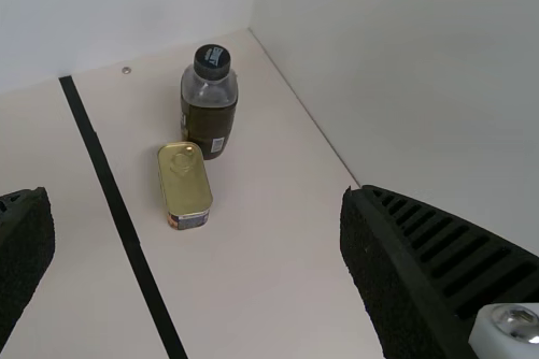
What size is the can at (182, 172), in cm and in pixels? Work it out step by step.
Actual span ≈ 10.8 cm
Endpoints: (177, 143), (193, 227)
Apparent span = √((193 - 177)² + (227 - 143)²) = 86 px
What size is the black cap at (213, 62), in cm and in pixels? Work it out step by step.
Actual span ≈ 3.9 cm
Endpoints: (194, 62), (230, 62)
Apparent span = 230 - 194 = 36 px
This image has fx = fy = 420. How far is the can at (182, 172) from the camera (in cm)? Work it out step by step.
Distance = focal length · actual span / apparent span = 420 · 10.8 / 86 = 52.7 cm
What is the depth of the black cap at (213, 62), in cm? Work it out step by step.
Distance = focal length · actual span / apparent span = 420 · 3.9 / 36 = 45.5 cm
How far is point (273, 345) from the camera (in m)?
0.465
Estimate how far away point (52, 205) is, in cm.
52.3
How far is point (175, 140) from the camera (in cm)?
59.3
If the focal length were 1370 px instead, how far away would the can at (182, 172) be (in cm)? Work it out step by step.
Distance = focal length · actual span / apparent span = 1370 · 10.8 / 86 = 172.0 cm
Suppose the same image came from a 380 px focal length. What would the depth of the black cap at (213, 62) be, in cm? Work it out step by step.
Distance = focal length · actual span / apparent span = 380 · 3.9 / 36 = 41.2 cm
